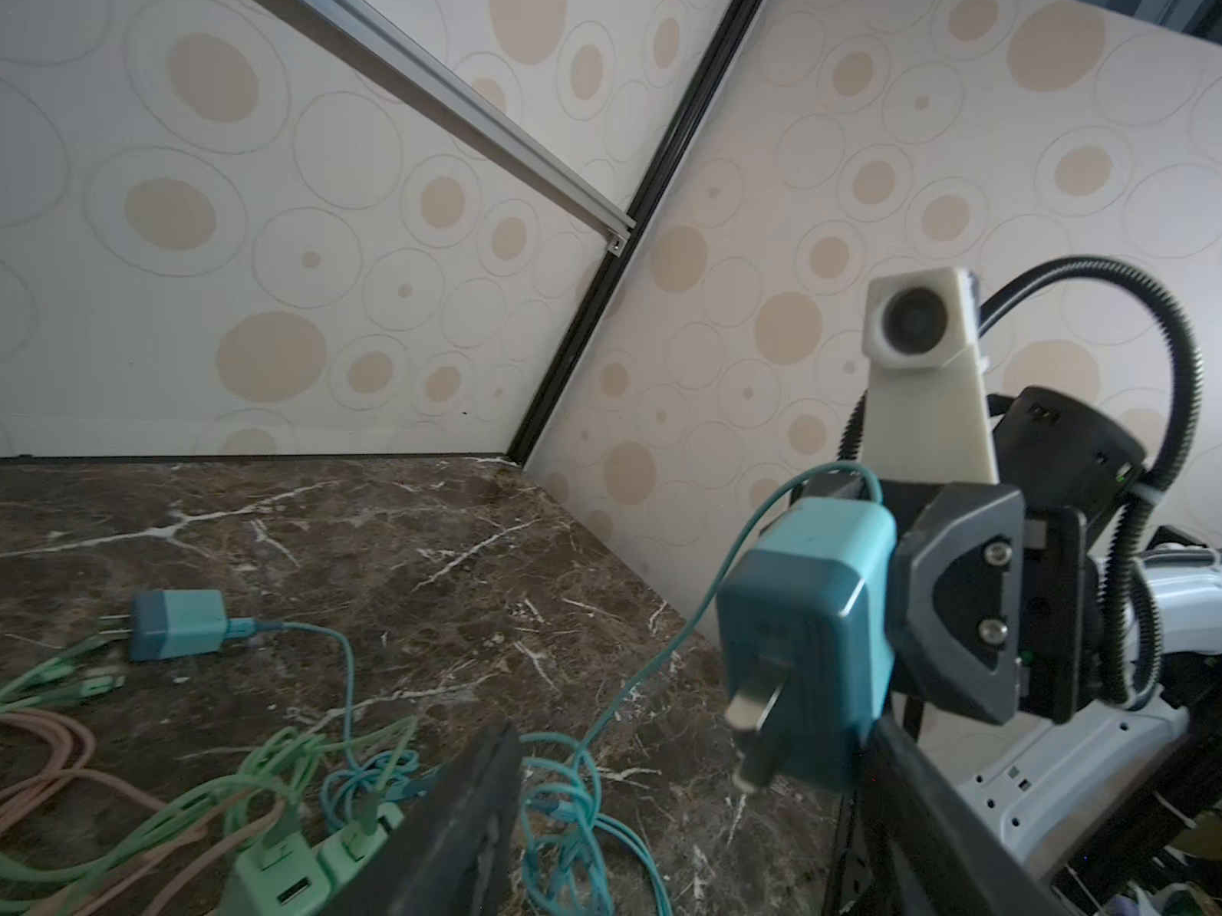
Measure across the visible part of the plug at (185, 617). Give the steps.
Physical size ≈ 4.3 cm
Opposite edges: (183, 590), (190, 655)
Apparent size = √((190 - 183)² + (655 - 590)²) = 65 px
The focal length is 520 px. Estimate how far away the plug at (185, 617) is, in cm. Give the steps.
Distance = focal length × physical size / apparent size = 520 × 4.3 / 65 = 34.4 cm
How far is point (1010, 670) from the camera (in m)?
0.150
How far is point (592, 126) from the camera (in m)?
0.723
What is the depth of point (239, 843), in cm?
25.6
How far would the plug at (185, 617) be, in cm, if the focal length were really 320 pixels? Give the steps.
Distance = focal length × physical size / apparent size = 320 × 4.3 / 65 = 21.2 cm
